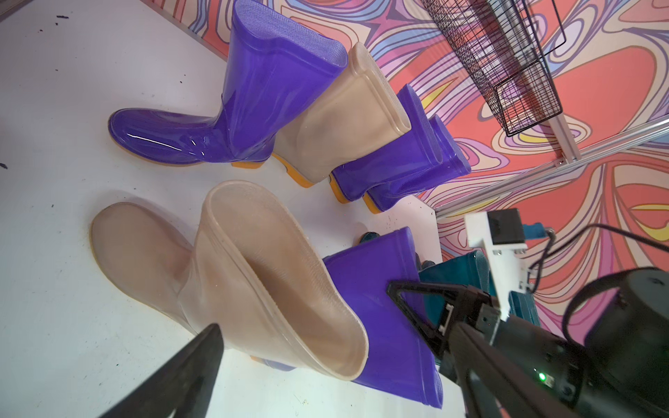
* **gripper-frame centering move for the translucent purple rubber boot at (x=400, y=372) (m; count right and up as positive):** [0.079, -0.209]
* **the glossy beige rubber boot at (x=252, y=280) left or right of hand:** left
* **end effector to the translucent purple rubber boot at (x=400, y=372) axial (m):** 0.105
